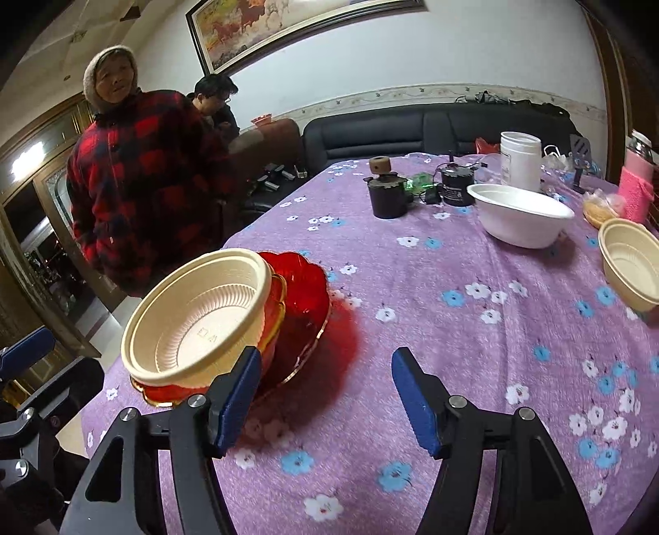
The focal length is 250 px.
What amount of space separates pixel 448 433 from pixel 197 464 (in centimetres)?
7.5

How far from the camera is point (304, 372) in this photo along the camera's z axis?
21.6 centimetres

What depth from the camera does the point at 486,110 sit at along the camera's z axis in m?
0.93

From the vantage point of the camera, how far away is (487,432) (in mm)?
60

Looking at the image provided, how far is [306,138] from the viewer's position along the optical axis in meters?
1.51

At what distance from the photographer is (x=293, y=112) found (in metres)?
1.63

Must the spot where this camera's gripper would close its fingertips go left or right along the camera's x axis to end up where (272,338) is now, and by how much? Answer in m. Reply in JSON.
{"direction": "left", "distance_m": 0.036}

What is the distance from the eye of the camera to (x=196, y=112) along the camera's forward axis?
59.5 cm

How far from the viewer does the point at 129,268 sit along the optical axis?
57.0 centimetres

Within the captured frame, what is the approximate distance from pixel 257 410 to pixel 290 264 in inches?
5.89

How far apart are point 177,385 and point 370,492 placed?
0.483 ft

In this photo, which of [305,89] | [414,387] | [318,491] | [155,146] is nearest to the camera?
[414,387]

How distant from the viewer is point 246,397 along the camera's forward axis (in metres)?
0.09

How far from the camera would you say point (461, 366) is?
6.99 inches

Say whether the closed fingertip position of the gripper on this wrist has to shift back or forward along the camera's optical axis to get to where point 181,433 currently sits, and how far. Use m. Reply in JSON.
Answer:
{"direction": "back", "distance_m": 0.072}

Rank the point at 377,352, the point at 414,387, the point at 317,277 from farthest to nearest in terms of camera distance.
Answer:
the point at 317,277 → the point at 377,352 → the point at 414,387

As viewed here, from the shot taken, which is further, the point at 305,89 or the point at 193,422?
the point at 305,89

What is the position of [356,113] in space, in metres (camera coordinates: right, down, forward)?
(0.205, -1.103, 1.351)

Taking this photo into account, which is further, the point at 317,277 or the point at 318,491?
the point at 317,277

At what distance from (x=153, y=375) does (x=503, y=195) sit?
0.45 metres

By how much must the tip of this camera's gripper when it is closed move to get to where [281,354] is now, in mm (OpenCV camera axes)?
(-33, 16, 52)

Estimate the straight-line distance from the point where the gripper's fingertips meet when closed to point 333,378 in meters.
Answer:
0.09

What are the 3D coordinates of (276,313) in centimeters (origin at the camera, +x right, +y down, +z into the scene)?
(-3.4, 2.0, 17.3)

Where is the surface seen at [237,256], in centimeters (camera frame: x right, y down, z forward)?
(-8.0, -2.6, 22.1)

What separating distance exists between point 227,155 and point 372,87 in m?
1.21

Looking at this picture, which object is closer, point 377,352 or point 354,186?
point 377,352

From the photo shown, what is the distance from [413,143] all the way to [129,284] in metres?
1.49
